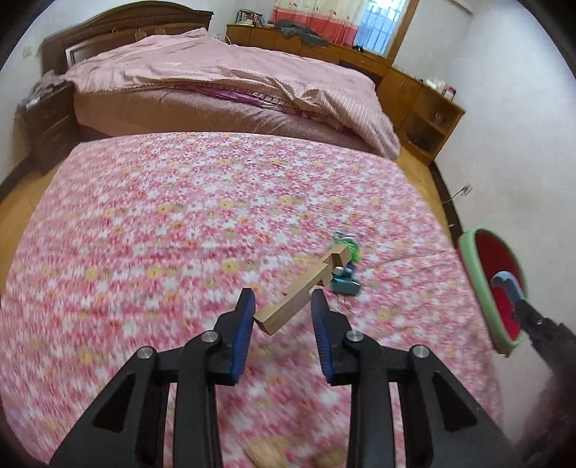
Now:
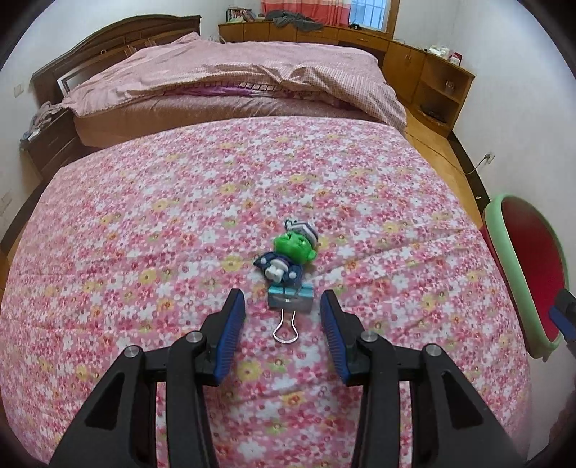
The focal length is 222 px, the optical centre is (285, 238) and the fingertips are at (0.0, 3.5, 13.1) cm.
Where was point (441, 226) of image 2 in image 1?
[430, 247]
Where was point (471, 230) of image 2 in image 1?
[450, 252]
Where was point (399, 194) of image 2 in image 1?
[403, 221]
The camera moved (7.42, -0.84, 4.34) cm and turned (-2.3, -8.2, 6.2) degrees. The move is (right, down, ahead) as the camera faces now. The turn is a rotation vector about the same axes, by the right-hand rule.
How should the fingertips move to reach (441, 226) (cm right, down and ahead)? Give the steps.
In image 1: (430, 247)
Lens distortion: too large to triangulate
Depth by eye ≈ 16.3 cm
Right of the camera ≈ 14.0 cm
Down from the camera ≈ -1.0 cm
Offset = (right, down, depth) − fingertips = (14.0, -1.0, 16.3) − (0.0, 3.5, 13.1) = (14.0, -4.5, 3.2) cm
Between the fingers? no
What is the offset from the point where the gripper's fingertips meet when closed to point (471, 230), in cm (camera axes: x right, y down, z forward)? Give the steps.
In image 1: (450, 252)
Lens distortion: too large to triangulate
Depth by eye ≈ 16.5 cm
Right of the camera ≈ 18.7 cm
Down from the camera ≈ -0.8 cm
Offset = (right, down, depth) − fingertips = (18.7, -0.8, 16.5) − (0.0, 3.5, 13.1) = (18.7, -4.3, 3.4) cm
Between the fingers? no
